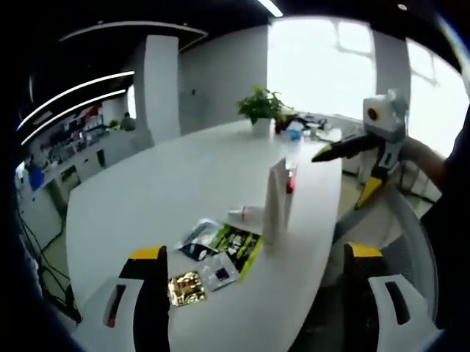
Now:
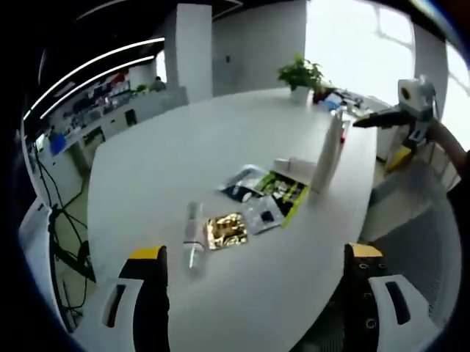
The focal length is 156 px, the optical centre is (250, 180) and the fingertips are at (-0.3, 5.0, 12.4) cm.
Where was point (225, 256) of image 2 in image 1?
[188, 312]
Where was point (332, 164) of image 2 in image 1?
[278, 219]
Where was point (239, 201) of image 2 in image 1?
[196, 259]
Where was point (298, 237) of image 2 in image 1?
[254, 290]
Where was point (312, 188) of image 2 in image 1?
[264, 241]
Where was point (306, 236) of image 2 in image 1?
[263, 288]
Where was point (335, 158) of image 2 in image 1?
[282, 211]
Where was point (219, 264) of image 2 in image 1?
[183, 320]
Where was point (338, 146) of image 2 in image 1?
[284, 198]
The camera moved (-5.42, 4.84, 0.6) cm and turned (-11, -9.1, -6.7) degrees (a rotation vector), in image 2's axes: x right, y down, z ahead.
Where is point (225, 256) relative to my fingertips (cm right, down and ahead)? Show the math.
Match in image 1: (188, 312)
Lens distortion: too large to triangulate
Depth by eye ≈ 21.2 cm
Right of the camera ≈ -3.6 cm
Down from the camera ≈ 11.3 cm
From the fingertips = (right, down, depth) − fingertips = (-3.6, 11.3, 21.2) − (-0.3, 5.0, 12.4) = (-3.3, 6.3, 8.8) cm
Between the fingers? no
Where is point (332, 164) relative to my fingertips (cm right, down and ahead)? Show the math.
Match in image 1: (278, 219)
Lens distortion: too large to triangulate
Depth by eye ≈ 22.6 cm
Right of the camera ≈ 13.2 cm
Down from the camera ≈ -2.6 cm
From the fingertips = (right, down, depth) − fingertips = (13.2, -2.6, 22.6) − (-0.3, 5.0, 12.4) = (13.5, -7.6, 10.2) cm
Between the fingers? no
